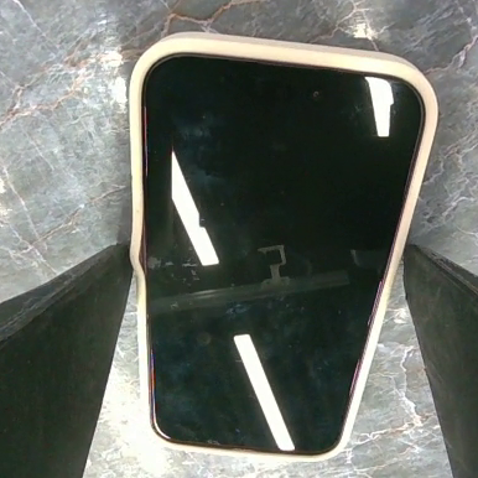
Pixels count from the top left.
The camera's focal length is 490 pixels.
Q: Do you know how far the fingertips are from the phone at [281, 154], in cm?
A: Estimated at 3.8 centimeters.
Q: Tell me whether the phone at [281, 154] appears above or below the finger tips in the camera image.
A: The phone at [281, 154] appears above the finger tips in the camera image.
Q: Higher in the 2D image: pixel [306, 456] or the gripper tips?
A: The gripper tips are higher in the 2D image.
